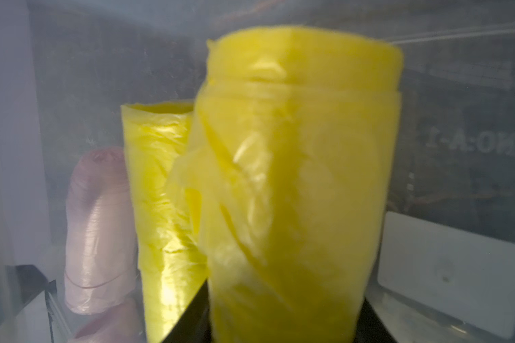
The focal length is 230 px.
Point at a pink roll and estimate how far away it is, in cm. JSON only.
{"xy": [101, 237], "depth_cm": 17.6}
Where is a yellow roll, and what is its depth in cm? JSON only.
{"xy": [155, 125], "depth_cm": 9.1}
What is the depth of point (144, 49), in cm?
17.0
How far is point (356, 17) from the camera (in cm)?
8.9
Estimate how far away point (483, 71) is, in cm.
7.0
